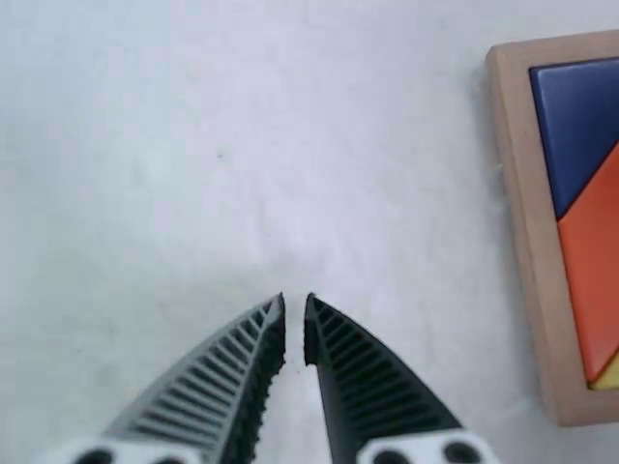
> What depth would a depth sensor at the camera report for the point at 430,292?
I'd estimate 14.2 centimetres.
> How far is the point at 206,430 to the tray near 522,242?
Around 10.7 centimetres.
> What's the range from the camera to the tray near 522,242?
Estimated at 13.6 centimetres.
